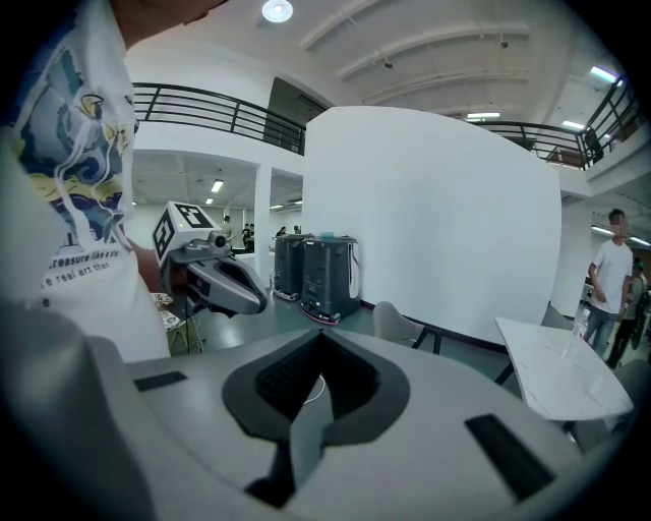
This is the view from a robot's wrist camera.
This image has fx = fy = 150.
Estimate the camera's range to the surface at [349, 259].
about 201.4 cm

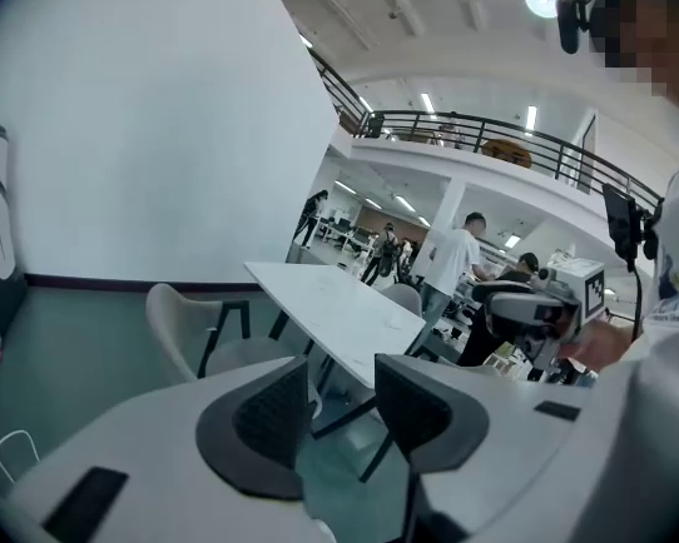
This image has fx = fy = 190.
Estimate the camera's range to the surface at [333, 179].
about 494.9 cm

